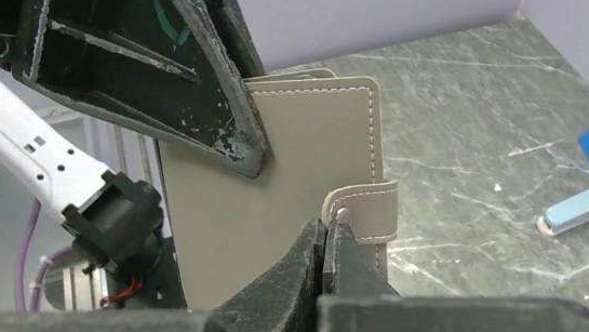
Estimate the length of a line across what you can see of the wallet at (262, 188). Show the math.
True size ≈ 8.0 cm
Edge pixels: (168, 205), (382, 167)
Size in pixels = sqrt((382 - 168)^2 + (205 - 167)^2) = 217 px
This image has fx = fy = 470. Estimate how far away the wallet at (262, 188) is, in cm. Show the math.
Depth = focal length * true size / size in pixels = 470 * 8.0 / 217 = 17.3 cm
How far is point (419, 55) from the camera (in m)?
0.820
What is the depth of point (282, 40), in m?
0.757
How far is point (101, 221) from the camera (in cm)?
43.7
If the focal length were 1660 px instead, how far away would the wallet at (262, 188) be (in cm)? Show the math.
Depth = focal length * true size / size in pixels = 1660 * 8.0 / 217 = 61.2 cm
